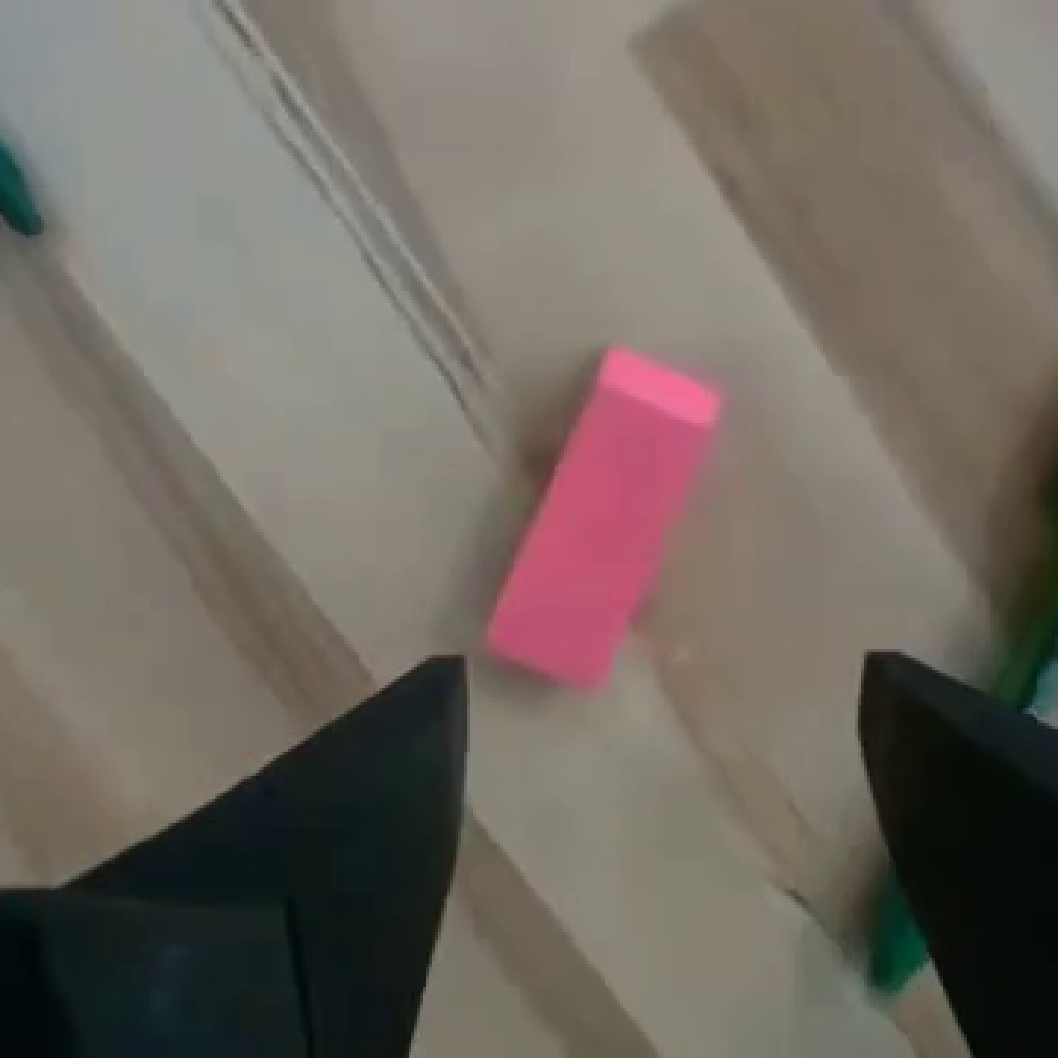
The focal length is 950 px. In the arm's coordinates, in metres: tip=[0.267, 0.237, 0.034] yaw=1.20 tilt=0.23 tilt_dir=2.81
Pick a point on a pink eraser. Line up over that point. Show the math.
Pink eraser: pixel (583, 574)
Where the gripper would land: (655, 609)
Gap right in the image ≈ -0.011 m
Gap up in the image ≈ 0.006 m
Image right, in the arm's axes = (cos(yaw), sin(yaw)) = (cos(1.20), sin(1.20)) = (0.362, 0.932)
Image up, in the arm's axes = (-sin(yaw), cos(yaw)) = (-0.932, 0.362)
Move = gap right · image right + gap up · image up = -0.011 · (0.362, 0.932) + 0.006 · (-0.932, 0.362) = (-0.010, -0.008) m
New position = tip + move = (0.267, 0.237) + (-0.010, -0.008) = (0.257, 0.229) m
Length of the move = √((-0.010)² + (-0.008)²) = 0.013 m
Already lined up (within 0.02 m)? 0.013 < 0.02, so yes
